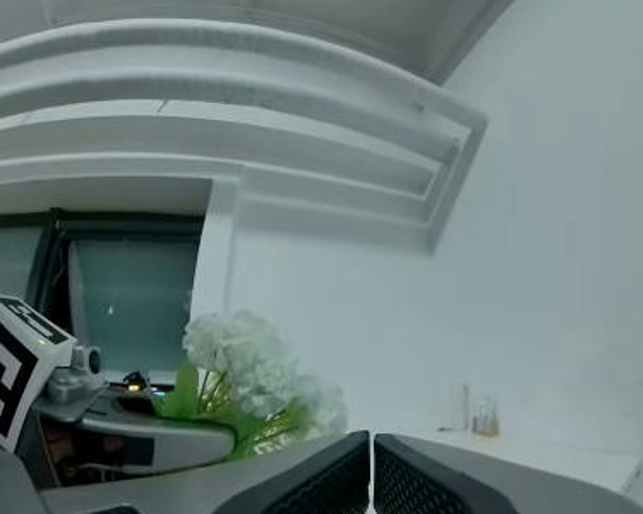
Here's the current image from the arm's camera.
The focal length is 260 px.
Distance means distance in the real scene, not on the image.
Straight-line distance, point (259, 218) to point (372, 377): 78.7 centimeters.
Point (259, 218) lies at roughly 108.4 centimeters from the camera.
The photo places point (306, 448) at a depth of 7.9 centimeters.
